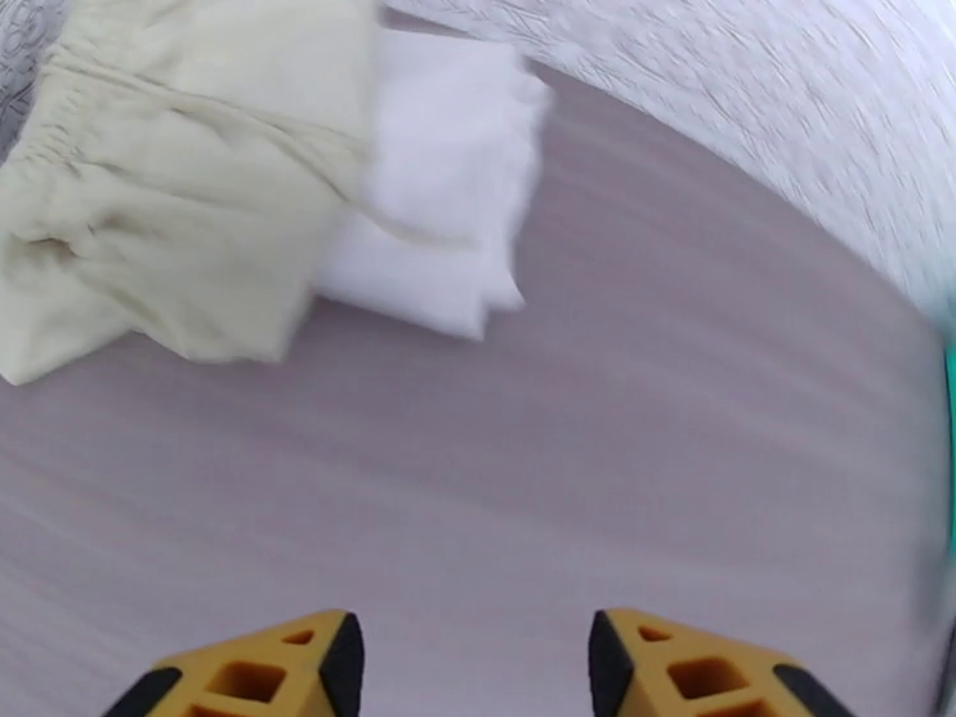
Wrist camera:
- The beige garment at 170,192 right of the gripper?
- No
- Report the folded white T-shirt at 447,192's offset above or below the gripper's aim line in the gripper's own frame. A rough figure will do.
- 2 inches up
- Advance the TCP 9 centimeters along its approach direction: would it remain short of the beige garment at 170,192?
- Yes
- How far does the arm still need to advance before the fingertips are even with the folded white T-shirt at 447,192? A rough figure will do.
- Approximately 10 inches
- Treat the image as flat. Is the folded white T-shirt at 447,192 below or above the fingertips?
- Above
